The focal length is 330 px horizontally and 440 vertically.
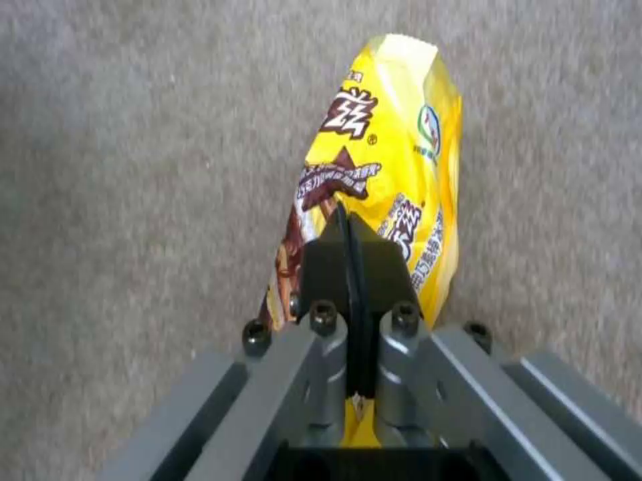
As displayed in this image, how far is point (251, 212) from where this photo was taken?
0.166m

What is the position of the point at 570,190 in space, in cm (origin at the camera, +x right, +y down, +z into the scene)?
(12.3, -1.9, 16.1)

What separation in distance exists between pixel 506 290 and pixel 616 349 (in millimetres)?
46

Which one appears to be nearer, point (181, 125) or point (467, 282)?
point (467, 282)

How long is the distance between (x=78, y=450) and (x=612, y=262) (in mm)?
247

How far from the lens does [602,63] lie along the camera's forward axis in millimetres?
181

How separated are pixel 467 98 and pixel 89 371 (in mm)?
217

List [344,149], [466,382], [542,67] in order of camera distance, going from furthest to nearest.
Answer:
[542,67], [344,149], [466,382]

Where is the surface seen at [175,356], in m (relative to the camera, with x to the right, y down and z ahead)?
(-0.067, 0.040, 0.148)

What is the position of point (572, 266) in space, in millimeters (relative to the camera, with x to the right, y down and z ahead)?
(116, 9, 150)

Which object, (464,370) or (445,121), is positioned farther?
(445,121)

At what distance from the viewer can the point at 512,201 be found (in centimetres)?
16.1

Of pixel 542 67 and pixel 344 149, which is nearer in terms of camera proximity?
pixel 344 149

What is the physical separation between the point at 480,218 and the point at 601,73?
0.101 meters

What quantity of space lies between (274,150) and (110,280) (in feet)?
0.315

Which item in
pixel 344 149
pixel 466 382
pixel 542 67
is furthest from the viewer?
pixel 542 67

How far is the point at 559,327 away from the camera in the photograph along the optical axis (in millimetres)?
142

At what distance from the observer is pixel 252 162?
17.4 cm

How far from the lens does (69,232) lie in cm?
17.0

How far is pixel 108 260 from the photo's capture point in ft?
0.538

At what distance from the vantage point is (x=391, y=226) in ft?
0.423

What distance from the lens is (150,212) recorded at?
0.560ft

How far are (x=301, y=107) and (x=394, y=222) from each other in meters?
0.084
